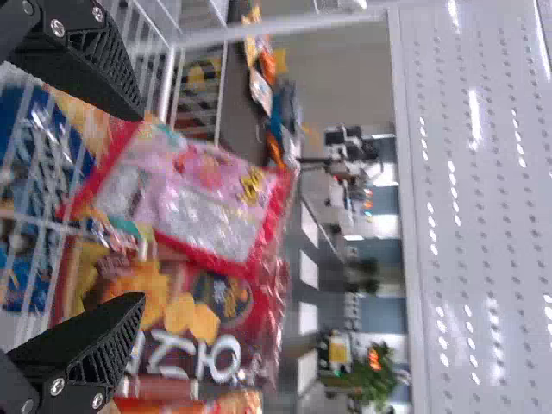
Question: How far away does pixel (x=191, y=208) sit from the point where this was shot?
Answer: 379 mm

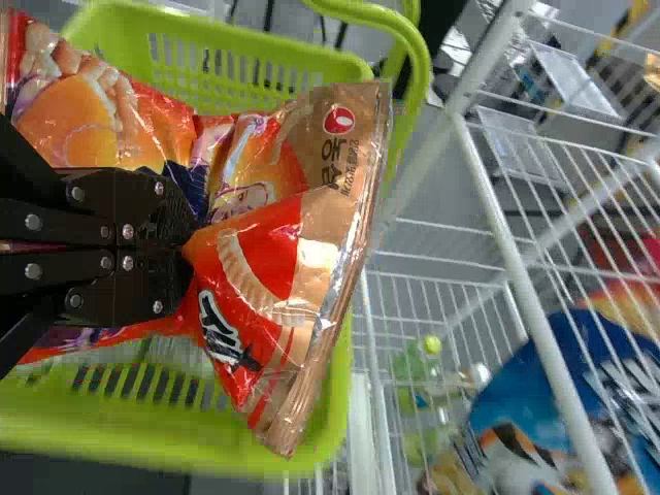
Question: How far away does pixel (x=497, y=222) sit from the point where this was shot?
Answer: 308 mm

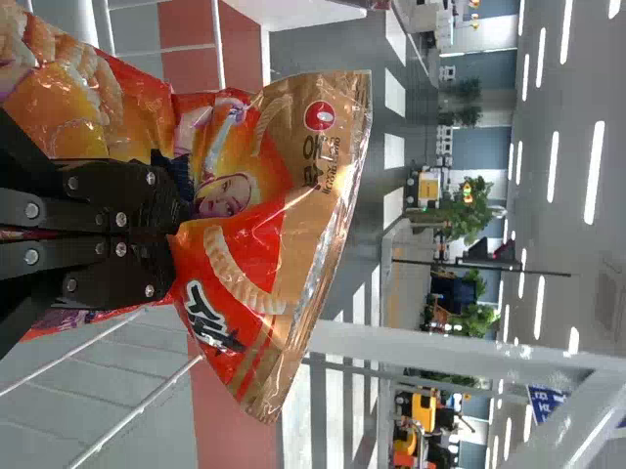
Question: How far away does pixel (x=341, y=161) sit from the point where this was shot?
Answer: 160 mm

